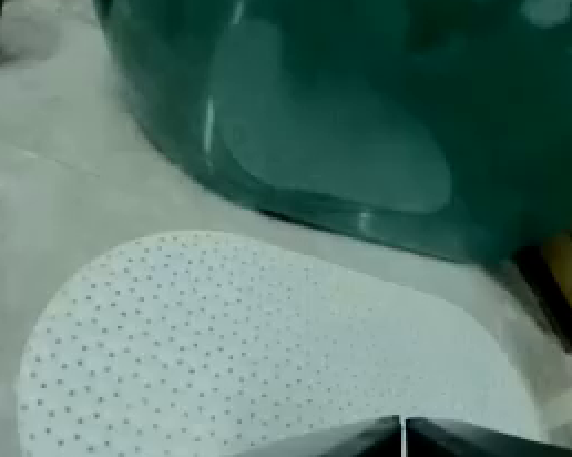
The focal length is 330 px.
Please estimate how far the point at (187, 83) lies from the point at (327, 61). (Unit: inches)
~5.6 in.
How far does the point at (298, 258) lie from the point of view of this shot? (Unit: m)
~0.467 m.
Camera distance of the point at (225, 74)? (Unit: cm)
~32.6 cm.
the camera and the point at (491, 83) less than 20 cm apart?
No.
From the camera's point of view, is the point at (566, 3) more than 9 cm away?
Yes.
